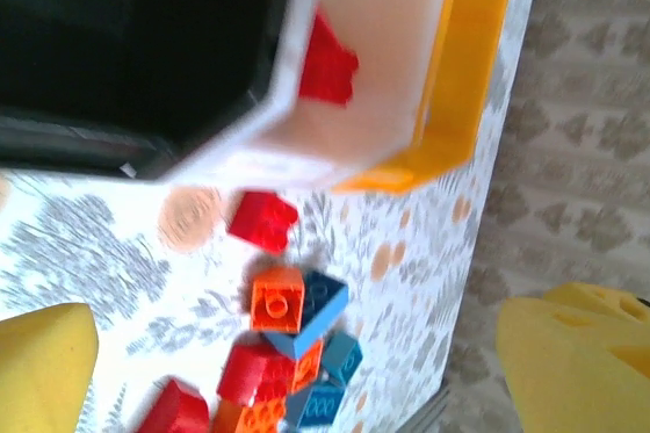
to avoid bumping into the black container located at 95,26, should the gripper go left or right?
Right
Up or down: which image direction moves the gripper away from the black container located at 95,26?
Down
